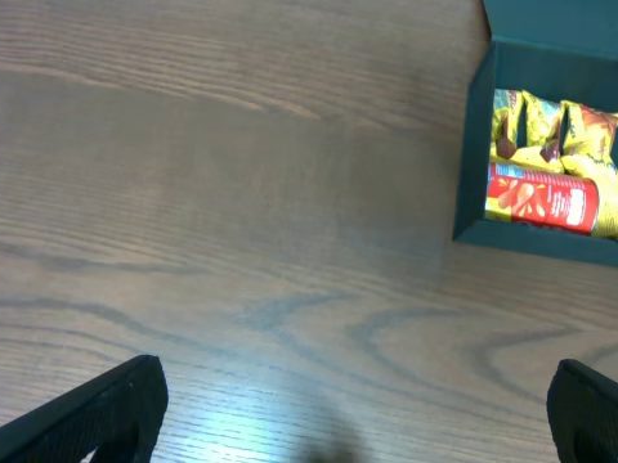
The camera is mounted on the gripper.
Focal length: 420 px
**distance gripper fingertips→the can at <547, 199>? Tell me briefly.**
Roughly 0.319 meters.

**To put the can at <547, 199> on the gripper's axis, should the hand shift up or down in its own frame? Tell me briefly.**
It's down in the gripper's frame.

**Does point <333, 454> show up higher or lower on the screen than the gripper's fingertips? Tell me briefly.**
In the picture, point <333, 454> appears lower than the gripper's fingertips.

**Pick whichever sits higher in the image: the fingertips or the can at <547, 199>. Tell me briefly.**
In the image, the can at <547, 199> appears higher than the fingertips.

